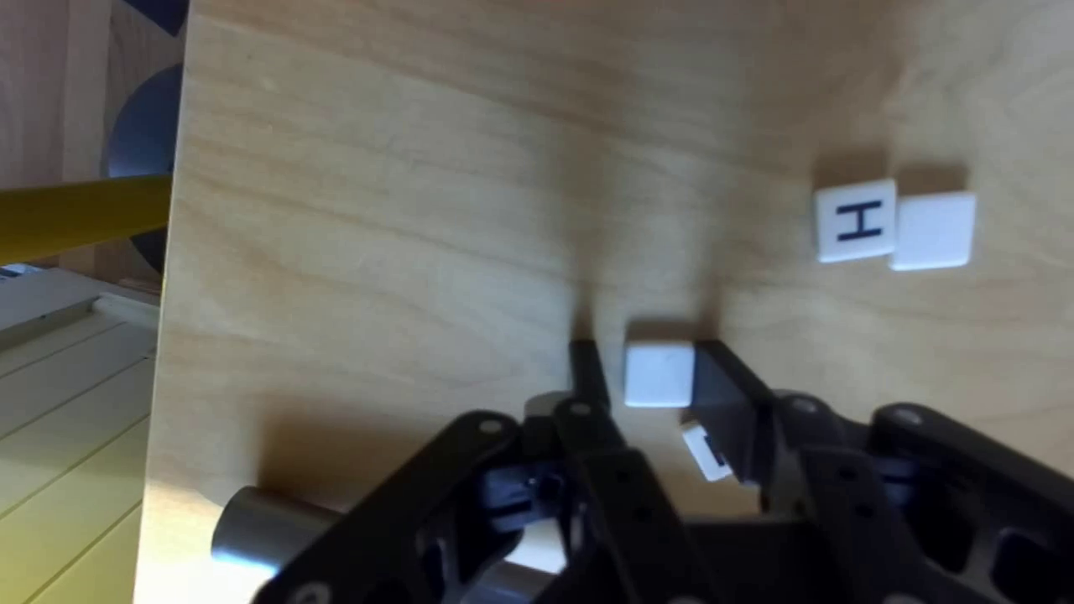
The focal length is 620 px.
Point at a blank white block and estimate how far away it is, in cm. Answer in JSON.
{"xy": [659, 376], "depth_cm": 16.8}
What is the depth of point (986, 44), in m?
0.142
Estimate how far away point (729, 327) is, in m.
0.166
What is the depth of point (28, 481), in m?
0.557
